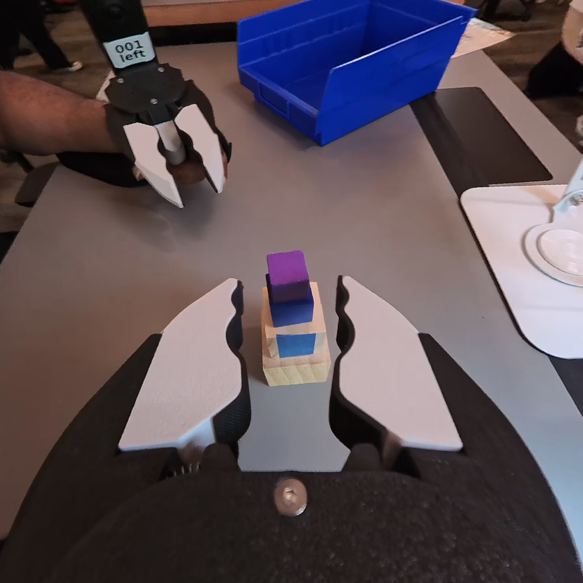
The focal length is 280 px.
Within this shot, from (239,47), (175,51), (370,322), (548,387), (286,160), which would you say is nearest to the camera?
(370,322)

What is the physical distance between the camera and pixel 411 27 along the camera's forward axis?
49.2 centimetres

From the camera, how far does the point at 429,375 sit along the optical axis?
77 millimetres

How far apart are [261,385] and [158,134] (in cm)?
24.9

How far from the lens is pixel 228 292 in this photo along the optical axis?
11.3cm

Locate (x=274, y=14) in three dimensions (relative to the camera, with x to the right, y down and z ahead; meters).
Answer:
(-0.027, -0.429, 0.453)

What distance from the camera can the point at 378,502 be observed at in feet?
0.156

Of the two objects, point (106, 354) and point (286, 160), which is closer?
point (106, 354)

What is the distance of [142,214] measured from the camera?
36.7cm

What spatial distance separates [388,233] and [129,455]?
0.333 meters

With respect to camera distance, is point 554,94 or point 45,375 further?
point 554,94

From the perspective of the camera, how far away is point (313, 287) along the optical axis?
0.633 feet

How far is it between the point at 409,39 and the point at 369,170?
166 millimetres

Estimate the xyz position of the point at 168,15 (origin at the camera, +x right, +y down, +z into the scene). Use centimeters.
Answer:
(-25.9, -57.7, 61.0)

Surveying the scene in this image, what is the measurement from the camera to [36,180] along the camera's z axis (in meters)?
0.486

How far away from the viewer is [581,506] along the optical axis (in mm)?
196

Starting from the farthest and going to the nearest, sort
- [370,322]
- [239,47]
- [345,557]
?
[239,47], [370,322], [345,557]

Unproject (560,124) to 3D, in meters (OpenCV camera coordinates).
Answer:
(1.595, -0.985, 1.708)

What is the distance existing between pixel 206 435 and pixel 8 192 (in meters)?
2.143

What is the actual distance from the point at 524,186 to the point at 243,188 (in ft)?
1.197

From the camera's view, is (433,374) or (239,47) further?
(239,47)

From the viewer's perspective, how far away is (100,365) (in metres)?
0.260

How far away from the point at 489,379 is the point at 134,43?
17.11 inches
